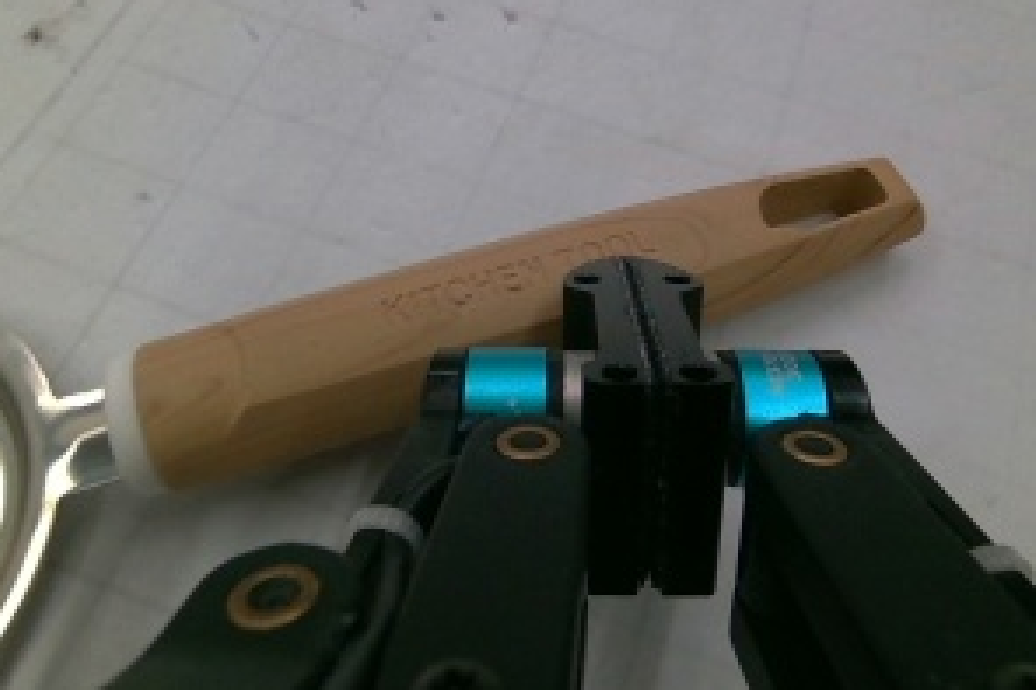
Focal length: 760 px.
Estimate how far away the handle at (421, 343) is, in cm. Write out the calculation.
True size ~ 11.7 cm
Edge pixels: (116, 434), (915, 197)
Apparent size = sqrt((915 - 116)**2 + (434 - 197)**2) = 833 px
Depth = focal length * true size / apparent size = 760 * 11.7 / 833 = 10.7 cm
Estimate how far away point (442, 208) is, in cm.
12.7
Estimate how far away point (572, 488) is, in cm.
6.1
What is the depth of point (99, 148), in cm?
12.9
